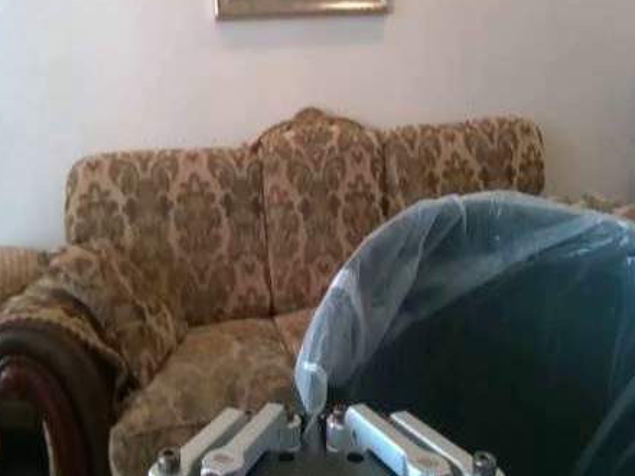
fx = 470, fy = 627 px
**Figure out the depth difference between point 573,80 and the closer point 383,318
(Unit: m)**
Approximately 2.28 meters.

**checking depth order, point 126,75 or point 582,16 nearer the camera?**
Point 126,75 is in front.

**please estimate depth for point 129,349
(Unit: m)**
Looks like 1.30 meters.

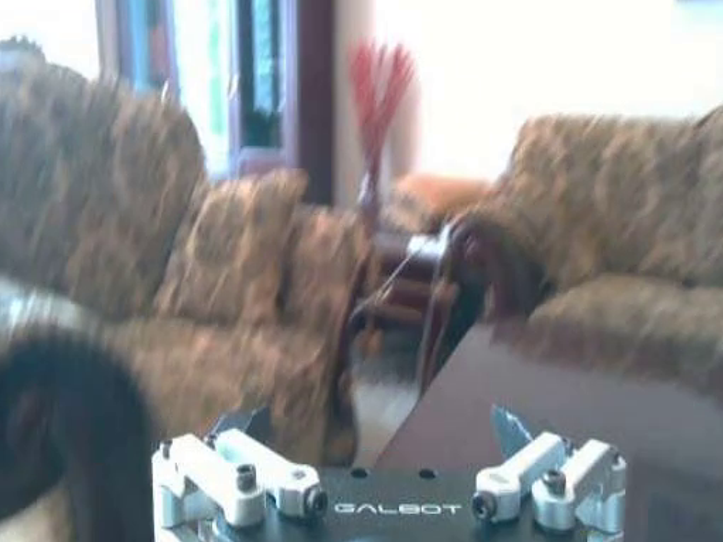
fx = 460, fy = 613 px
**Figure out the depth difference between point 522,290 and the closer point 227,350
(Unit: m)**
Approximately 0.54 meters.

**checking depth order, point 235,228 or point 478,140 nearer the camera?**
Point 235,228 is in front.

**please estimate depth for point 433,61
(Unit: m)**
Looks like 2.61 meters.

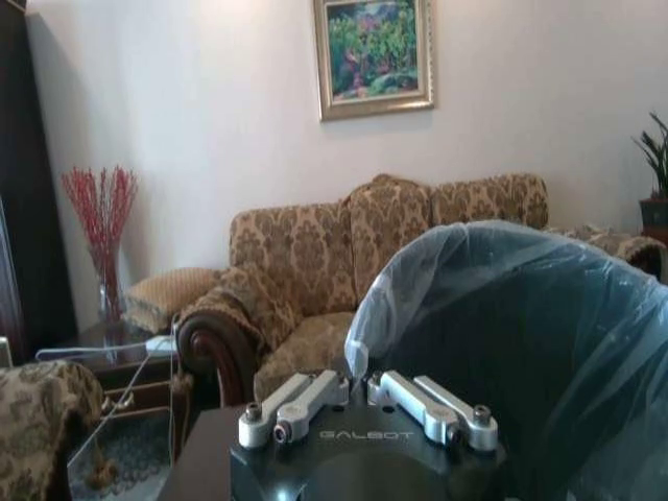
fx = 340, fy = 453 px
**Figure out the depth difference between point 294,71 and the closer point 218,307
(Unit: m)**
Approximately 0.76 meters.

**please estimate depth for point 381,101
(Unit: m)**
Looks like 2.35 meters.

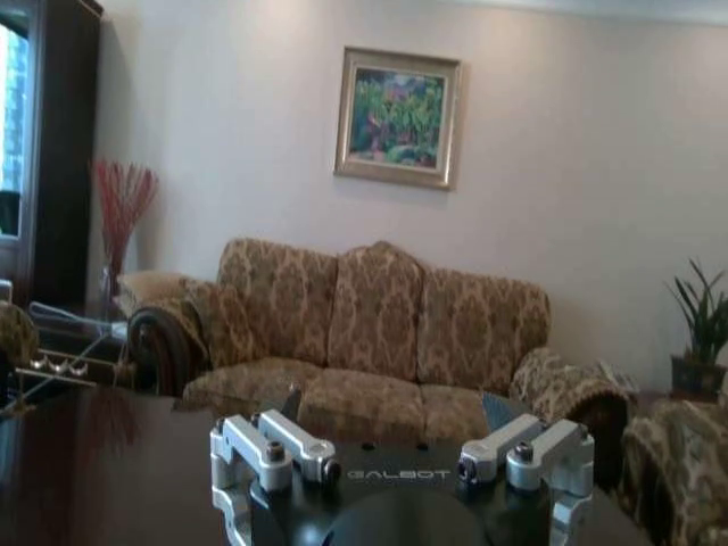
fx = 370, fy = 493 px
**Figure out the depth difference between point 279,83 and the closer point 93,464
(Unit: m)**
Approximately 1.72 meters.

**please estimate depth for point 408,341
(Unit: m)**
Looks like 2.20 meters.

